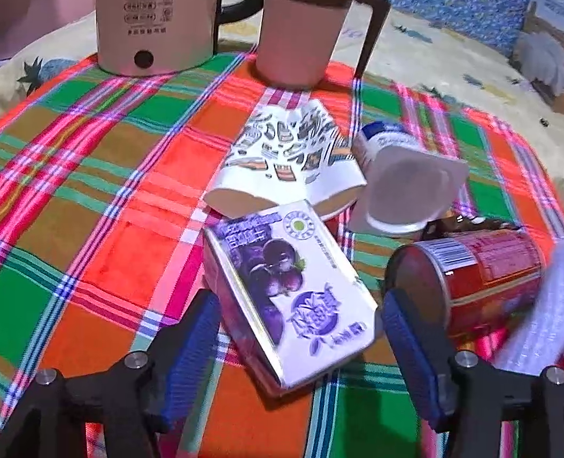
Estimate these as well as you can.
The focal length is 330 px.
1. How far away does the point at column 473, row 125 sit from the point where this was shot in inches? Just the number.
13.0
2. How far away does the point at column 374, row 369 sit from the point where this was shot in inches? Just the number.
5.6
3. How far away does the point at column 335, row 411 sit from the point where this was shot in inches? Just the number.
5.0
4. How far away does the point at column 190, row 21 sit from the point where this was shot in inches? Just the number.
10.5
